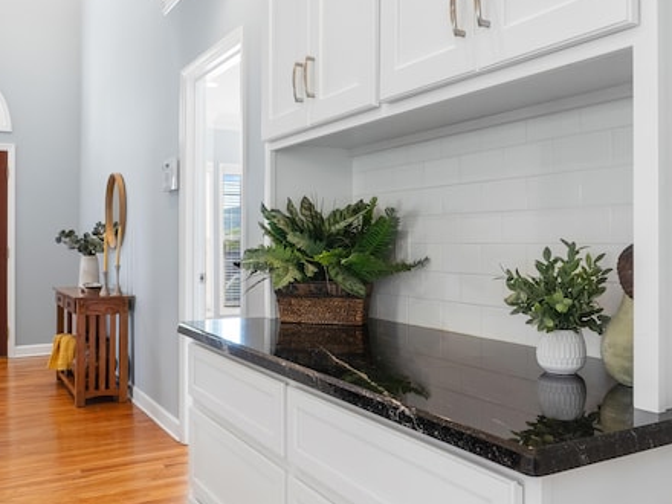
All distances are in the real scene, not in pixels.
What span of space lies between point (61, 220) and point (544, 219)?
6288 millimetres

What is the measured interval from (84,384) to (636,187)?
14.8 ft

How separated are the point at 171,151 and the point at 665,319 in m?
3.61

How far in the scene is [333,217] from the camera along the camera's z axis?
2.05 m

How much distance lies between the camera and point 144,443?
3.95 meters

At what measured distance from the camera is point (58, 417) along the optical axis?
4498 mm

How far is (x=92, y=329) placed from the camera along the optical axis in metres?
4.83

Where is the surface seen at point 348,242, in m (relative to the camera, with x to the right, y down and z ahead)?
(0.04, -0.03, 2.03)

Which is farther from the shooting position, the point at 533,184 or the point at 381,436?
the point at 533,184

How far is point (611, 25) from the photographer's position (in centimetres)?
103

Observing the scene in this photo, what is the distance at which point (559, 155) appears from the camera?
5.17 feet

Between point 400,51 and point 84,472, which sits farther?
point 84,472

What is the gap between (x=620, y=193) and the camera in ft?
4.70

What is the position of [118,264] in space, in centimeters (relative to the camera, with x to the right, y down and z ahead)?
(-169, 10, 520)

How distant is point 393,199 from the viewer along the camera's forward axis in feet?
7.03

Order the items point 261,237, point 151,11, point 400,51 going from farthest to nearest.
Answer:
1. point 151,11
2. point 261,237
3. point 400,51

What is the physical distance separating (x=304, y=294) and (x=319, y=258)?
0.16m

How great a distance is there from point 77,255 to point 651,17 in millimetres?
6827

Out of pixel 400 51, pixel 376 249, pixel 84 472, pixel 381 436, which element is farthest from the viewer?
pixel 84 472

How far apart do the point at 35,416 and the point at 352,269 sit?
11.3ft

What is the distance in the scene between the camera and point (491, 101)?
153cm

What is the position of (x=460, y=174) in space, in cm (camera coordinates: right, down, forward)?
(35, -22, 187)

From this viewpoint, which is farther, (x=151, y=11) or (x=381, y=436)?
(x=151, y=11)
